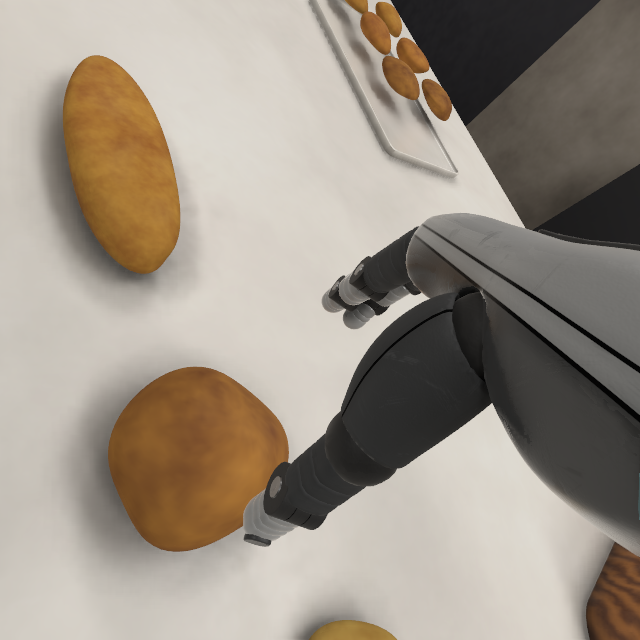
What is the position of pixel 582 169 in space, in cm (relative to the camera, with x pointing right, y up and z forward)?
(113.2, 64.9, 159.7)

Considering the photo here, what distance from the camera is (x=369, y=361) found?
0.094 meters

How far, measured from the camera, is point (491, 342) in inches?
2.83

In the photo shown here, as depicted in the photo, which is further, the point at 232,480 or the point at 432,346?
the point at 232,480

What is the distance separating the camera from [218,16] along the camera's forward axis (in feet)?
2.127

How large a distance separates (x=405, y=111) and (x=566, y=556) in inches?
39.97

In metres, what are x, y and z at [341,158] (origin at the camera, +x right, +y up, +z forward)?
(0.040, 0.298, 0.684)

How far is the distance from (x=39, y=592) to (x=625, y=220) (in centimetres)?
188.6

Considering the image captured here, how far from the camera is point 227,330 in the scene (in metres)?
0.380

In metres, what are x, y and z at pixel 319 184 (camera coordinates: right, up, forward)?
(-0.001, 0.220, 0.602)

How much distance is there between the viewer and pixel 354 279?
0.171m

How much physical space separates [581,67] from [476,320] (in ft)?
6.994

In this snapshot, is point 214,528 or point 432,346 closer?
point 432,346

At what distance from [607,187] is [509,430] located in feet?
6.072

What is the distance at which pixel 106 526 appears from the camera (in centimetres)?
25.5

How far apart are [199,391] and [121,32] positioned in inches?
20.18

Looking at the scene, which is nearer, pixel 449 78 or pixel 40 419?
pixel 40 419

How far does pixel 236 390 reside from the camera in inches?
11.00

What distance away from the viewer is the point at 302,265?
49.1 centimetres

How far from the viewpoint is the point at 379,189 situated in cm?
72.0

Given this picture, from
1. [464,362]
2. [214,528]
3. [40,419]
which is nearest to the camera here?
[464,362]

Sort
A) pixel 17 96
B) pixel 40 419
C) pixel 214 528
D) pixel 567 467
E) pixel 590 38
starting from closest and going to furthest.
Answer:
pixel 567 467, pixel 214 528, pixel 40 419, pixel 17 96, pixel 590 38

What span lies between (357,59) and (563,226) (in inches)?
45.95
